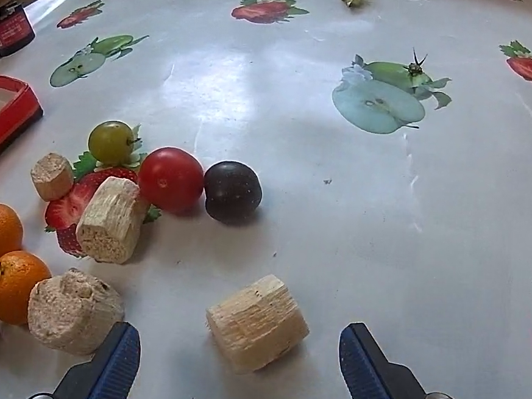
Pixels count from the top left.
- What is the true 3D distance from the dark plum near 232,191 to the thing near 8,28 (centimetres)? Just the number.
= 42.8
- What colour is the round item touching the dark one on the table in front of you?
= The round item touching the dark one is red.
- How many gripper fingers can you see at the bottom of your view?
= Two gripper fingers
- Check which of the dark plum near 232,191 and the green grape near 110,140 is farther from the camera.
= green grape
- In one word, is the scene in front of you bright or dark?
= Bright
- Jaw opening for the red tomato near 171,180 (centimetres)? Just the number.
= 3.3
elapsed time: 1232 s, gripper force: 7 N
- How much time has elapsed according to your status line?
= 1232 s
